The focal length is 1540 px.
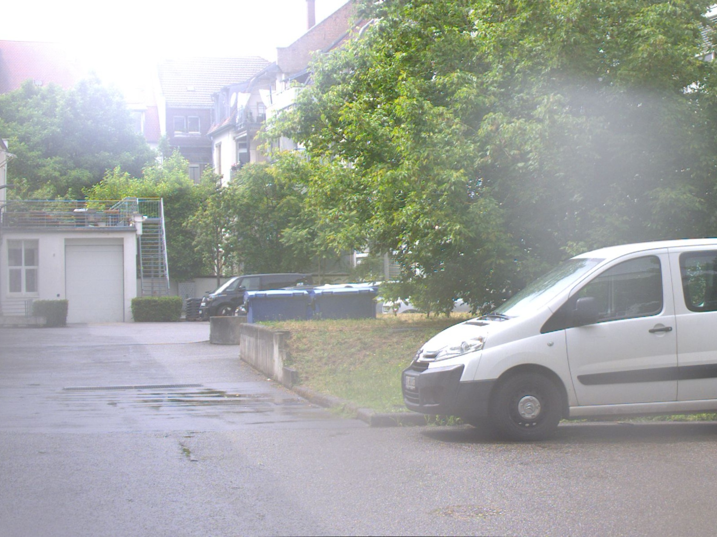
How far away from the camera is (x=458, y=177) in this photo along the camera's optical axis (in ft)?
71.8

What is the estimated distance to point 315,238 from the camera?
230 ft

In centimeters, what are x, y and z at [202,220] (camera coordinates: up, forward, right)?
(223, 7204, -730)

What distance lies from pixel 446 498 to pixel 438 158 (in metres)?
12.1

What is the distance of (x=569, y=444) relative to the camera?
13764 mm

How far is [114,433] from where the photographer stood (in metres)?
15.0

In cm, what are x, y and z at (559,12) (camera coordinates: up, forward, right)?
(371, 2230, 292)

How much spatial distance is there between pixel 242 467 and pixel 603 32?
12170 millimetres

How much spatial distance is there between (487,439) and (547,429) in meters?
0.58

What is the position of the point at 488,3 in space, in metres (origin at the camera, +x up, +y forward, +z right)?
(4.76, 27.71, 2.35)

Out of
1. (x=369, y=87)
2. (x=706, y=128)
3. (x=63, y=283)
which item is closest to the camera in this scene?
(x=706, y=128)

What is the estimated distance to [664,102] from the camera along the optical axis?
21600 mm

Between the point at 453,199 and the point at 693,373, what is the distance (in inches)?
338

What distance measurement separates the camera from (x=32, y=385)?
2286 centimetres

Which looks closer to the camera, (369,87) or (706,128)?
(706,128)

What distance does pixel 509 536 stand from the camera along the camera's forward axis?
8.42 meters

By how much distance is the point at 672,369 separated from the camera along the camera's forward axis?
1447 cm

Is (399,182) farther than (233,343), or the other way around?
(233,343)

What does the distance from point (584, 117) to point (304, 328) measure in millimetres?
5882

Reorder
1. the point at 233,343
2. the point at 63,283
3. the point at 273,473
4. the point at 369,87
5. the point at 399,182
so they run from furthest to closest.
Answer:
the point at 63,283 > the point at 233,343 > the point at 369,87 > the point at 399,182 > the point at 273,473

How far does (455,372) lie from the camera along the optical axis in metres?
14.4

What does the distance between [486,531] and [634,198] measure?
14.0 meters

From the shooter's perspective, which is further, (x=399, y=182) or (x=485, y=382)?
(x=399, y=182)
